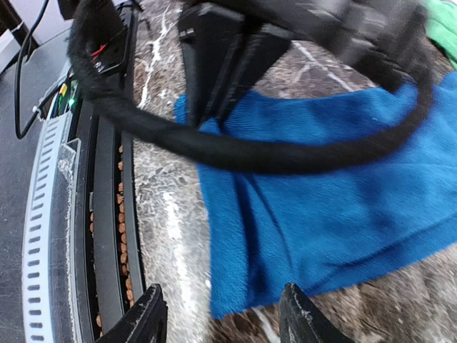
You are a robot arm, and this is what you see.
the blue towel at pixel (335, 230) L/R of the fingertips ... right
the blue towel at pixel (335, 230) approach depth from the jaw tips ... 41 millimetres
